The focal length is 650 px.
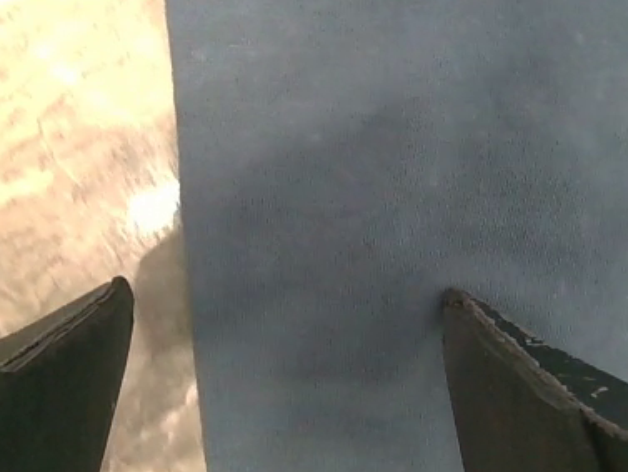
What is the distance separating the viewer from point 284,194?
0.497ft

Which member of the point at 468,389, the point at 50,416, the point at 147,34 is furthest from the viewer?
the point at 147,34

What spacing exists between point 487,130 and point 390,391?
0.217 feet

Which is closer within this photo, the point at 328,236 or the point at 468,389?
the point at 468,389

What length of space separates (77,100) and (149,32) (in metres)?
0.023

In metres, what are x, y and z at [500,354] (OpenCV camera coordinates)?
(0.030, 0.019, 0.104)

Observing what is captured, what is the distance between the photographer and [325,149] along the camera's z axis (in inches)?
5.86

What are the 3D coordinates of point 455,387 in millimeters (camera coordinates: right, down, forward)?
(29, 31, 136)

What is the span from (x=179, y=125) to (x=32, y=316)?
61mm

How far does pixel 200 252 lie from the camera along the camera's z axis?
0.156 metres

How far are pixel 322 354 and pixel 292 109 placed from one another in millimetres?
59

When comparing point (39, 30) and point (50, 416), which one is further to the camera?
point (39, 30)

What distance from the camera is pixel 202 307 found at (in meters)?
0.159

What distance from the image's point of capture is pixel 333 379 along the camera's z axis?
0.526 ft

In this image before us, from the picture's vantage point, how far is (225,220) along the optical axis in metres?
0.154

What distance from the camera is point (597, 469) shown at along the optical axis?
0.227 feet

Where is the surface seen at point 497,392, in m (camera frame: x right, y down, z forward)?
(0.030, 0.025, 0.106)

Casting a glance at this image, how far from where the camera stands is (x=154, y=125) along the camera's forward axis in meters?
0.150

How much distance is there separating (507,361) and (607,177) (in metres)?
0.066

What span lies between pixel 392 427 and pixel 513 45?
0.309ft

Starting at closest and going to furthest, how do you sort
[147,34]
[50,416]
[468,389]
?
[50,416], [468,389], [147,34]

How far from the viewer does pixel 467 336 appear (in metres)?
0.126
